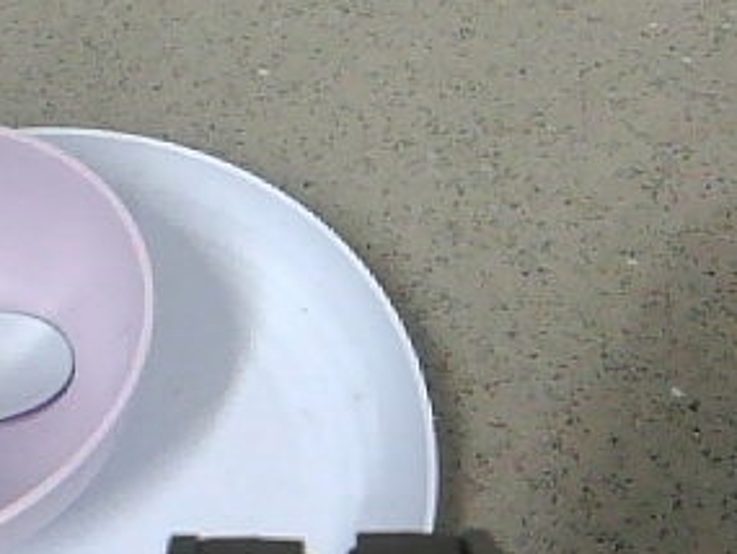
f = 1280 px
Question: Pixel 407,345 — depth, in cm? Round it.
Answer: Approximately 36 centimetres.

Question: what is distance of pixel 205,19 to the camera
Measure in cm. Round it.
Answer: Looks like 48 centimetres.

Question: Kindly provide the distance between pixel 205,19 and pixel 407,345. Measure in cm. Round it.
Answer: ~18 centimetres

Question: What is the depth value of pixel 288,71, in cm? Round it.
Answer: It's about 46 centimetres away.

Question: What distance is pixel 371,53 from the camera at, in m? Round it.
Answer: Its depth is about 0.47 metres.

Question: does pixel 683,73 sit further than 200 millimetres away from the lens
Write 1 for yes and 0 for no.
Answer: 1

